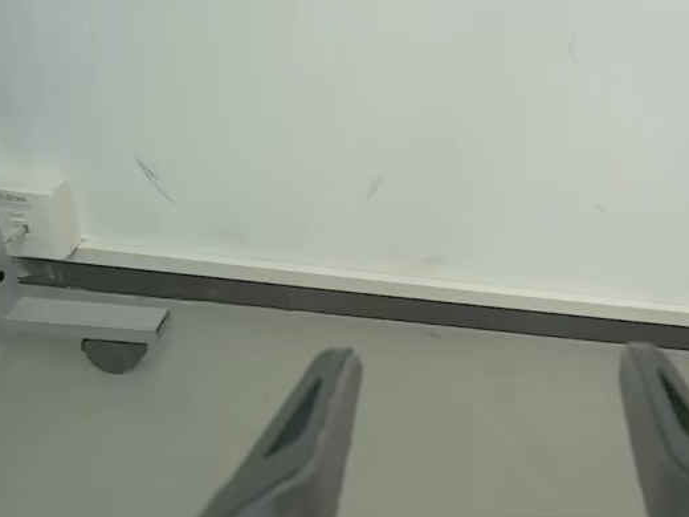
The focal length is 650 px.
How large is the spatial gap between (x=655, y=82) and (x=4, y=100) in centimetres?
73.1

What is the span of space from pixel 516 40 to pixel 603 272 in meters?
0.31

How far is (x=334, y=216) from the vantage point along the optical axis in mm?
823

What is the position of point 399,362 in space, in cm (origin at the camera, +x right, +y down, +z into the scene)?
(7.1, 13.2, 81.2)

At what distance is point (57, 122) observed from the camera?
0.83 meters

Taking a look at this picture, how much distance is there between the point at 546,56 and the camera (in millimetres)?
674

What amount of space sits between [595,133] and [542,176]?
7.8 cm

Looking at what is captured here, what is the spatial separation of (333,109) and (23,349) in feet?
1.54

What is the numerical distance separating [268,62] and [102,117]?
21.1 cm

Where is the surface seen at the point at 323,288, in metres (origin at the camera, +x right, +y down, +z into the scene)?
(-0.023, 0.040, 0.874)

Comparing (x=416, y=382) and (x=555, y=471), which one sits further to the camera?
(x=416, y=382)

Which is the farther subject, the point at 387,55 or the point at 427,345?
the point at 427,345

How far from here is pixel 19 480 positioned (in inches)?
26.76

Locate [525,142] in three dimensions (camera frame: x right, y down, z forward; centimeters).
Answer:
(20.7, -13.3, 72.5)

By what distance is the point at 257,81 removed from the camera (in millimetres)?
754

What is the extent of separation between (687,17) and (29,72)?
2.335ft

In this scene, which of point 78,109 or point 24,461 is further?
point 78,109

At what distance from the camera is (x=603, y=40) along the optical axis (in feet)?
2.14

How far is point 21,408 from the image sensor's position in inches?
30.03

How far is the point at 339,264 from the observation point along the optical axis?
85.9cm

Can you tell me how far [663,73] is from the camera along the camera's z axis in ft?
2.15
